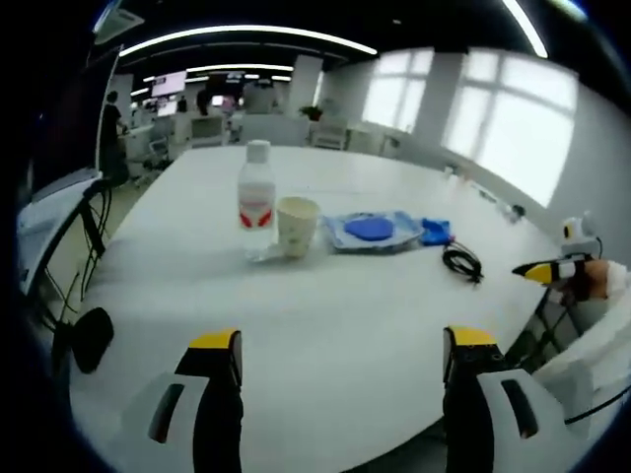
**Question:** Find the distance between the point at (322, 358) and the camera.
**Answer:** approximately 21.0 centimetres

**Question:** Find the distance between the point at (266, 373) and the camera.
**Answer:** approximately 17.9 centimetres

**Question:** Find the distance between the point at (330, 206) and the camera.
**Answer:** approximately 52.0 centimetres

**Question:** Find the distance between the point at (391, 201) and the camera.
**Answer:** approximately 63.6 centimetres

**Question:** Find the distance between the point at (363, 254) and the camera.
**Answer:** approximately 38.3 centimetres

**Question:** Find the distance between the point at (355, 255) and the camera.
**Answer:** approximately 37.6 centimetres

